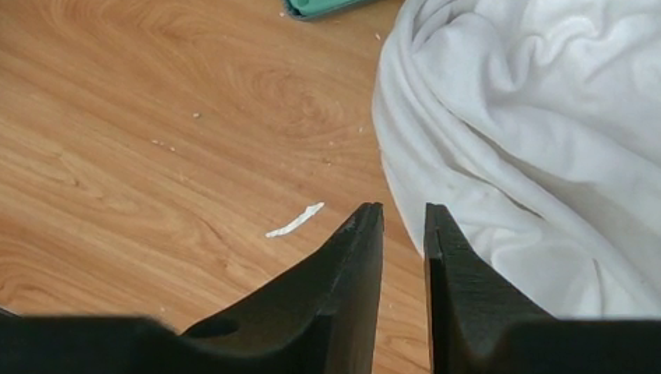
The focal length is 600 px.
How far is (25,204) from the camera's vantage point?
1.132ft

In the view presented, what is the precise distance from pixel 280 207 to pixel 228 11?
0.329 feet

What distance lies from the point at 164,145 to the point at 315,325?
25.8 centimetres

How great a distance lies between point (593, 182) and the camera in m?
0.233

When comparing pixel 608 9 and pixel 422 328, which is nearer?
pixel 608 9

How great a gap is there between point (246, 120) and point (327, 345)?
24.4 cm

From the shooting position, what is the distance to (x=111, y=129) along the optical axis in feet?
1.074

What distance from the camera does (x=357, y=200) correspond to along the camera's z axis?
0.299 metres

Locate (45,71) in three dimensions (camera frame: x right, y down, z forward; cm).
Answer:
(-14.5, -6.1, 33.2)

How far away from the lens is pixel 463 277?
0.314ft

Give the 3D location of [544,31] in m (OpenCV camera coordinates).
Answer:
(0.091, -0.066, 0.241)

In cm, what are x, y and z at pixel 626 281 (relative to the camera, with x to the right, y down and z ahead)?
(13.0, 4.2, 25.1)

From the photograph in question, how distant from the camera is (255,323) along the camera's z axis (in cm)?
8.0

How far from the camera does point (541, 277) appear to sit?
0.257 meters

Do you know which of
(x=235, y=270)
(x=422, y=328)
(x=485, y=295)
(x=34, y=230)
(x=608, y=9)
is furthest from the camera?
(x=34, y=230)

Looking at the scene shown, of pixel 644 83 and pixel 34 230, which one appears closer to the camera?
pixel 644 83

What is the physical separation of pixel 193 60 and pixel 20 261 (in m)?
0.145

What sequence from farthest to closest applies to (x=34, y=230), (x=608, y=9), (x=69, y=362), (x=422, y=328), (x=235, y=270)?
(x=34, y=230)
(x=235, y=270)
(x=422, y=328)
(x=608, y=9)
(x=69, y=362)

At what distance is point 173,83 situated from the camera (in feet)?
1.034

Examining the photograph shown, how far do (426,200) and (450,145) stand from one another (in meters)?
0.032

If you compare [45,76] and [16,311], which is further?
[16,311]

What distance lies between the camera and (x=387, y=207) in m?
0.296

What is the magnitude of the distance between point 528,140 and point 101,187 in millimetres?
222
